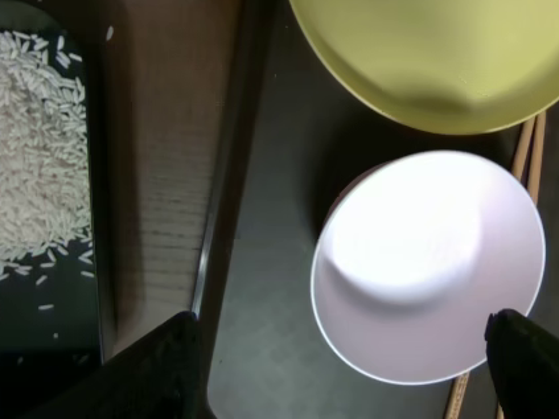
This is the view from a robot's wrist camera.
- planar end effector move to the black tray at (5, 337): left 0.172 m; down 0.095 m
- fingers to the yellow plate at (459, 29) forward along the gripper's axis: 0.172 m
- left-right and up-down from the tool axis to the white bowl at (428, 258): right 0.052 m; down 0.081 m
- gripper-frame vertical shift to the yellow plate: up 0.044 m
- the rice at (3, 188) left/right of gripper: left
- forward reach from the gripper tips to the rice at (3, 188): 0.104 m
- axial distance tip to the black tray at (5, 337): 0.088 m
